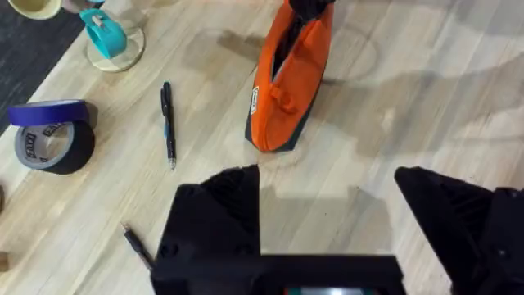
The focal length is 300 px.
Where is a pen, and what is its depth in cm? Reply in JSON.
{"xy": [168, 123], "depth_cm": 46.3}
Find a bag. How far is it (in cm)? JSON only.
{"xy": [291, 78], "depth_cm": 37.5}
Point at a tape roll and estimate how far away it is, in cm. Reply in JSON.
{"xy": [53, 134], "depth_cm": 48.2}
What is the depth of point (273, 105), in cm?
36.7
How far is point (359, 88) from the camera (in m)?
0.45
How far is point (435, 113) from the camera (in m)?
0.43
